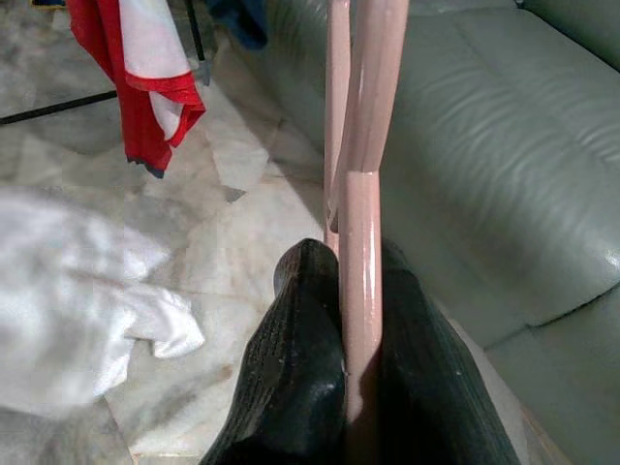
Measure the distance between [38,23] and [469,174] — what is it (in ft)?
4.016

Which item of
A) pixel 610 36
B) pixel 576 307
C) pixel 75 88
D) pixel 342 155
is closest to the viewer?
pixel 342 155

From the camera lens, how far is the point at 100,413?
2.137 feet

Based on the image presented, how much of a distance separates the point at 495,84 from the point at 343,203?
0.663m

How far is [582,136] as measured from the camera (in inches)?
23.71

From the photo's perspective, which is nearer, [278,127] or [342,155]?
[342,155]

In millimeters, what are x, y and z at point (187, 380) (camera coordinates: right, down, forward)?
(-217, 271, 700)

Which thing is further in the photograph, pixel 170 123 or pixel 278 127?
pixel 278 127

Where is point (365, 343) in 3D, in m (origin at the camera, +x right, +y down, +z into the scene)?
(0.009, 0.018, 0.060)

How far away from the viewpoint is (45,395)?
0.646m

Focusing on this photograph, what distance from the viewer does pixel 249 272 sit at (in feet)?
2.724

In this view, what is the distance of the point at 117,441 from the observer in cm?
63.7

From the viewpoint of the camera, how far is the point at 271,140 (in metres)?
1.019

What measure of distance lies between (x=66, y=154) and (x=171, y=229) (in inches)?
12.36

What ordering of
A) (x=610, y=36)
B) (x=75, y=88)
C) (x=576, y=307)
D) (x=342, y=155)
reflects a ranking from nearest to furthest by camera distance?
1. (x=342, y=155)
2. (x=576, y=307)
3. (x=610, y=36)
4. (x=75, y=88)

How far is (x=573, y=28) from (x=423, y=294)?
1.031m

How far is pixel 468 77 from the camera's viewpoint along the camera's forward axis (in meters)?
0.608

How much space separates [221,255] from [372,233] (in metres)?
0.802

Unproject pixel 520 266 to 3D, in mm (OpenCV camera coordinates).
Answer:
(292, 53, 538)

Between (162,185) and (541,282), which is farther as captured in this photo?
(162,185)

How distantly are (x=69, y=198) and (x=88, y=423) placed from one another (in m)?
0.463

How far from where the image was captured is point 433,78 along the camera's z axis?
0.594 meters

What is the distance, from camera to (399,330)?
6.0 centimetres
